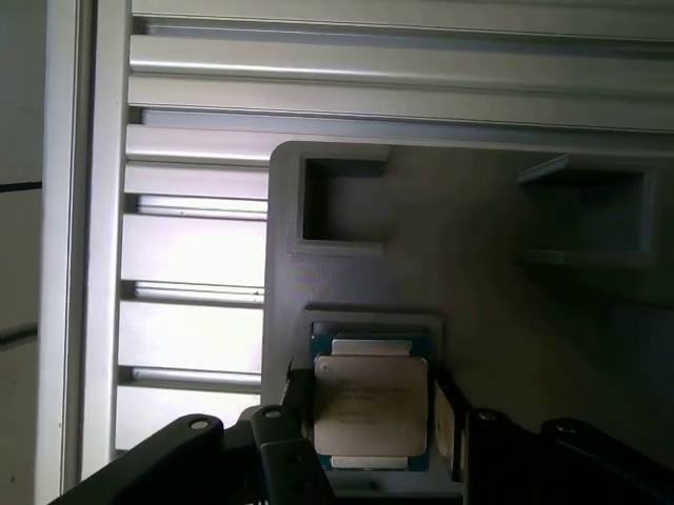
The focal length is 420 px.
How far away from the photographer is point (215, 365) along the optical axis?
19.1 centimetres

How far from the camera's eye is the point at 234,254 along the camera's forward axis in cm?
18.8

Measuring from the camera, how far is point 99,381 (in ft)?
0.63

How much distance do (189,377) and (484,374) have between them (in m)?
0.13

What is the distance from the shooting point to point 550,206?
0.584ft

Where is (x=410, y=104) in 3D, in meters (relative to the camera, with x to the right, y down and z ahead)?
(0.032, -0.068, 0.184)

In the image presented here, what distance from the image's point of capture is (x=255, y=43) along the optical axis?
0.603 ft

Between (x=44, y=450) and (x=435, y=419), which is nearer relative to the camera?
(x=435, y=419)

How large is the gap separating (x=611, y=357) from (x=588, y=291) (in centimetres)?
3.1

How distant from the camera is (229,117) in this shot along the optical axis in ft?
0.61

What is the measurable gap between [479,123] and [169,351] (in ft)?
0.57

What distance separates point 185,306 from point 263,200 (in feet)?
0.20

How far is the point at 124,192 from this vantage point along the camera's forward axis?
0.19 metres

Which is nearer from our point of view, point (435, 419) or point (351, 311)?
point (435, 419)

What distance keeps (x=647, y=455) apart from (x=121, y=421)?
238 millimetres

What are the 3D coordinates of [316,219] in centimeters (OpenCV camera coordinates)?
(-0.9, -1.6, 17.7)

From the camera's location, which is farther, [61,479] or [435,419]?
[61,479]

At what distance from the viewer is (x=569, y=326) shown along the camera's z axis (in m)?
0.18

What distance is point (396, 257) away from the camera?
0.18 metres

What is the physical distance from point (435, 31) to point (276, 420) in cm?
17.2

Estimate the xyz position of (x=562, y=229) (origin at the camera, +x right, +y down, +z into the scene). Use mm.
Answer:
(97, -12, 178)
